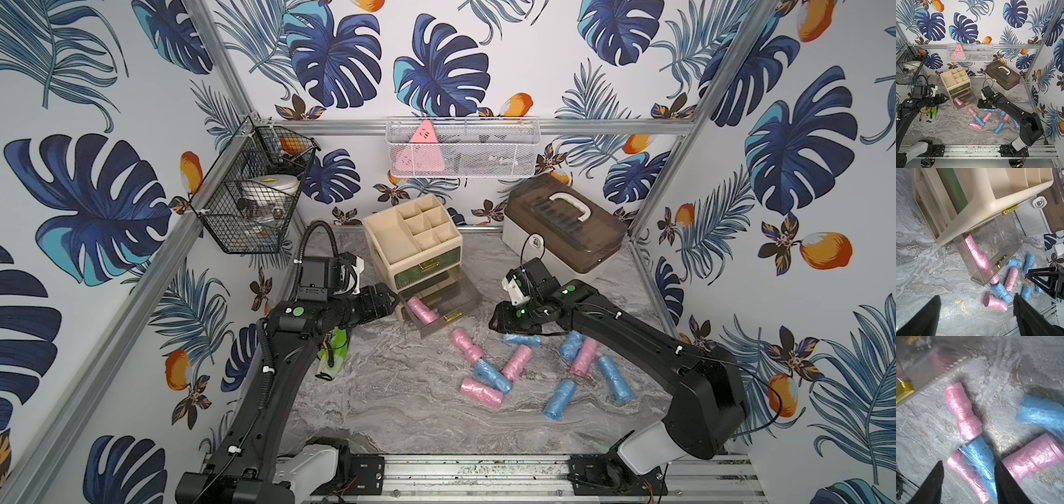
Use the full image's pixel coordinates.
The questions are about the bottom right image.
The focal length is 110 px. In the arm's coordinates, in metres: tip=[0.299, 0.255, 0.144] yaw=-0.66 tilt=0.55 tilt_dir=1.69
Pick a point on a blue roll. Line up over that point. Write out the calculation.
Blue roll: at (978, 456)
Spot straight below the gripper: (998, 426)
Gap right in the picture ~ -0.029 m
Gap up in the picture ~ -0.046 m
Picture right, in the arm's axes = (cos(yaw), sin(yaw)) = (cos(-0.66), sin(-0.66)) = (0.790, -0.613)
Picture up, in the arm's axes = (-sin(yaw), cos(yaw)) = (0.613, 0.790)
Move = gap right * picture right + gap up * picture up = -0.029 * (0.790, -0.613) + (-0.046) * (0.613, 0.790) = (-0.051, -0.019) m
Goal = tip + move = (0.299, 0.255) + (-0.051, -0.019) = (0.248, 0.236) m
Distance to move = sqrt((-0.051)**2 + (-0.019)**2) = 0.054 m
Lined up before moving (within 0.02 m)? 0.054 >= 0.02, so no
